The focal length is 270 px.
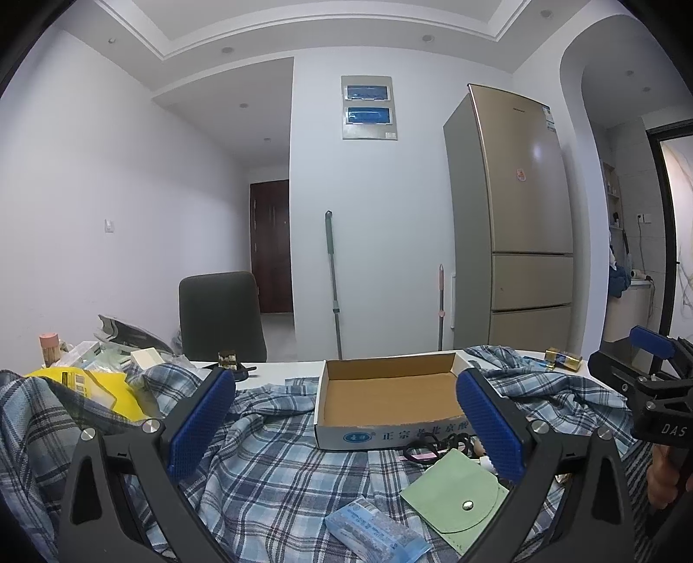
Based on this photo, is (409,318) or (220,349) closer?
(220,349)

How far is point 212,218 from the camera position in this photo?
2.833m

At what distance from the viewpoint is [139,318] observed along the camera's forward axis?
159.1cm

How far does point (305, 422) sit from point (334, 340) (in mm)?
1229

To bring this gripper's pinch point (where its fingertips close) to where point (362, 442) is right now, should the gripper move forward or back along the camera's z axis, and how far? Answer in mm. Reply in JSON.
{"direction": "forward", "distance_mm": 143}

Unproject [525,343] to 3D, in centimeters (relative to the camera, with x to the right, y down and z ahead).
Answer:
(84.6, 23.9, 103.5)

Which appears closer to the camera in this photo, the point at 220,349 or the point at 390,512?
the point at 390,512

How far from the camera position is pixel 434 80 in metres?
1.317

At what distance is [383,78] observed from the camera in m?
1.323

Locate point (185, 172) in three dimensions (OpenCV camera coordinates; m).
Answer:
(-1.627, -1.211, 2.132)

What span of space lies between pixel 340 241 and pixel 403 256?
36.9 cm

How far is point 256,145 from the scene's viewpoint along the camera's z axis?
306.2 cm

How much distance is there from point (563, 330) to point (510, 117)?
42.81 inches

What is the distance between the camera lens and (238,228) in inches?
144.12

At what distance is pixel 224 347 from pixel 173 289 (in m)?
1.477

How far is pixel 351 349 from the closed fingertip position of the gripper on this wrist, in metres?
1.473

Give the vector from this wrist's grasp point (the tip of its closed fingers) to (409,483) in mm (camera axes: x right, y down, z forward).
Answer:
(65, 160, 84)

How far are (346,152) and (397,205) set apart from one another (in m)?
0.442

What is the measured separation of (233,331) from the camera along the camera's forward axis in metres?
1.089

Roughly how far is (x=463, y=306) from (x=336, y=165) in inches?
42.90

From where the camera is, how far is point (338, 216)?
4.842 feet

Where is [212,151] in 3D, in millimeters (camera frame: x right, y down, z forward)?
(-1641, -1737, 2645)

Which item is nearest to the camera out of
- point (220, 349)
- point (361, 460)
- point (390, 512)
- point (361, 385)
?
point (390, 512)

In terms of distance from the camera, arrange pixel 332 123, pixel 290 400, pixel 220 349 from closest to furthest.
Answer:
pixel 290 400, pixel 220 349, pixel 332 123

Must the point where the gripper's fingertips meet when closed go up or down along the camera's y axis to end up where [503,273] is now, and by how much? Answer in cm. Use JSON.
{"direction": "up", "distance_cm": 11.8}

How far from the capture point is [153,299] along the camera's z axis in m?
1.785

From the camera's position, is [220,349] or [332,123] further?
[332,123]
